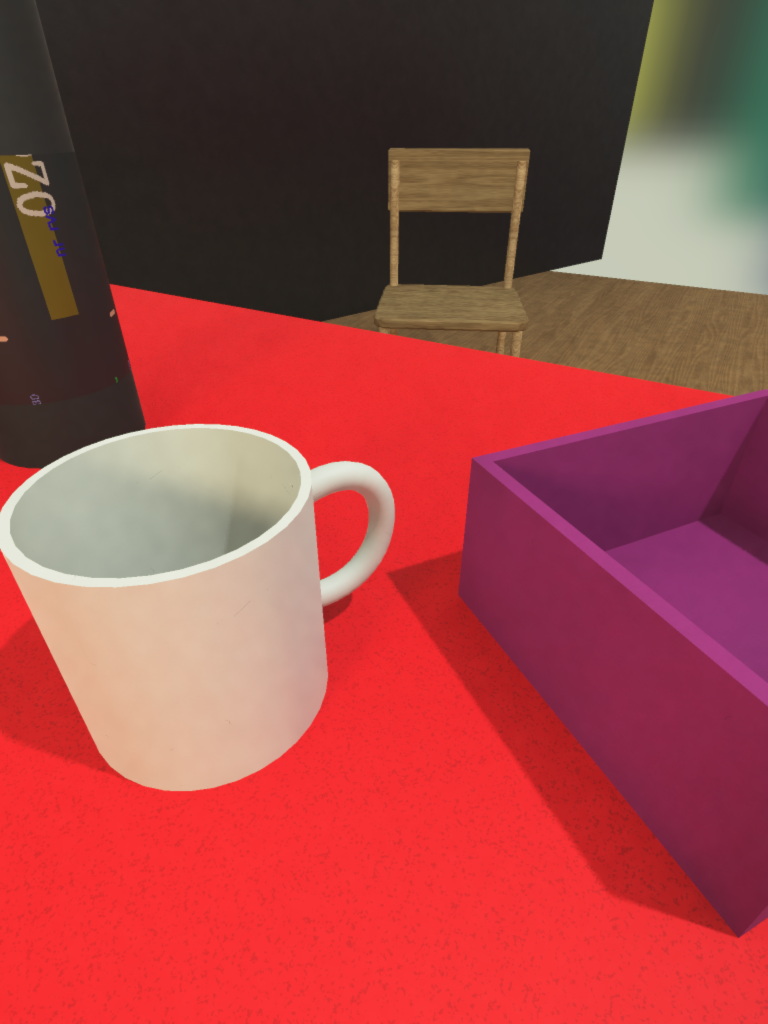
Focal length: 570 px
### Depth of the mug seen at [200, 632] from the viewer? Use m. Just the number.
0.138

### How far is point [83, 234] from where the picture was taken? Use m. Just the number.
0.297

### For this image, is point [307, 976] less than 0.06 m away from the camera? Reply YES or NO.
NO

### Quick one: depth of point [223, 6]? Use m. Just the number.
2.233

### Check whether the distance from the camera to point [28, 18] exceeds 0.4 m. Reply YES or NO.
NO

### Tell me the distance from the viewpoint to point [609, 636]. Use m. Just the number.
0.159

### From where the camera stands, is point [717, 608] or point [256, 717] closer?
point [256, 717]

